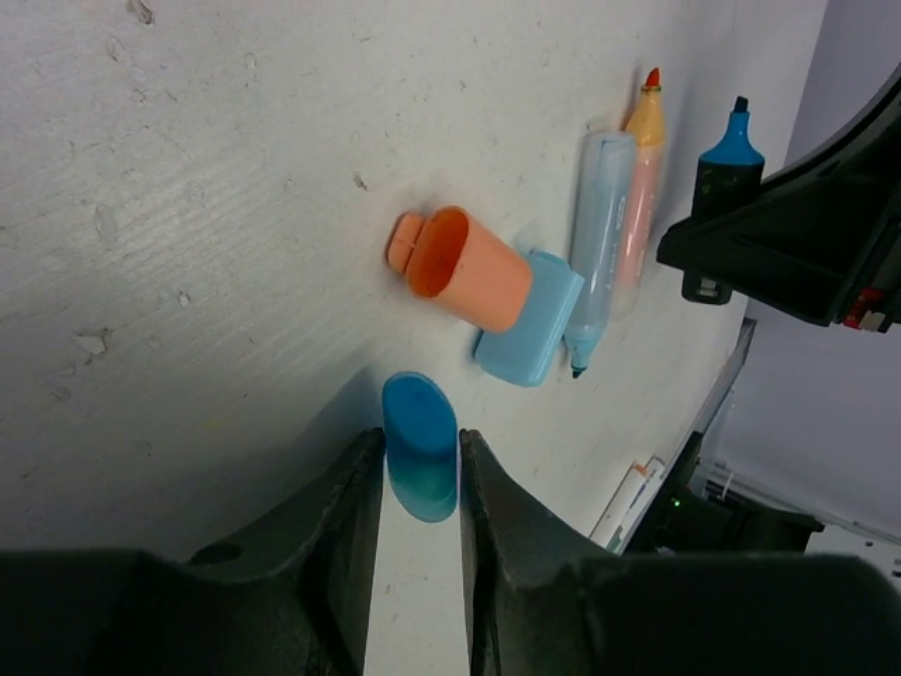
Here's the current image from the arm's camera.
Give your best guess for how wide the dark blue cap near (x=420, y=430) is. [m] 0.017
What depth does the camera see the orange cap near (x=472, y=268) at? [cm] 13.1
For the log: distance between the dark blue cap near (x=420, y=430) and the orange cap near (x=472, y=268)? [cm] 4.1
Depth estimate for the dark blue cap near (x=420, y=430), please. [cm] 13.2
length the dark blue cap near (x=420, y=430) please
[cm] 3.8
